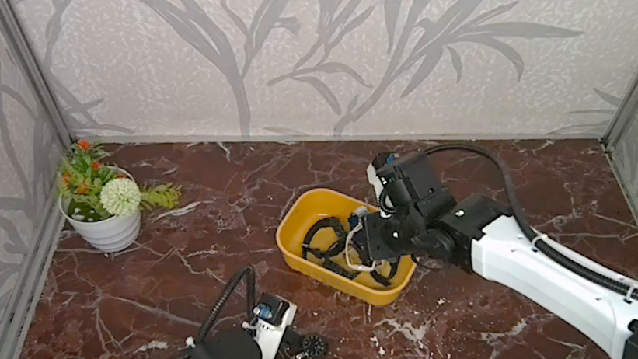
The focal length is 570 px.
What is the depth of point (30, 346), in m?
0.939
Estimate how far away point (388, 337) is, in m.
0.948
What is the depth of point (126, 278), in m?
1.022
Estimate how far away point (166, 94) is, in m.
1.183
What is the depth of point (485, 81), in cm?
117.0
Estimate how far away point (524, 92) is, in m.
1.191
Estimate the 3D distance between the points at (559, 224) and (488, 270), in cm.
56.1
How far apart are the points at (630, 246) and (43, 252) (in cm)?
110.0
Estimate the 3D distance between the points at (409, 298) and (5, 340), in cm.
70.5
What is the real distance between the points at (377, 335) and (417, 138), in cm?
47.7
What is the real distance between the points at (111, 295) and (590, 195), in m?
0.933
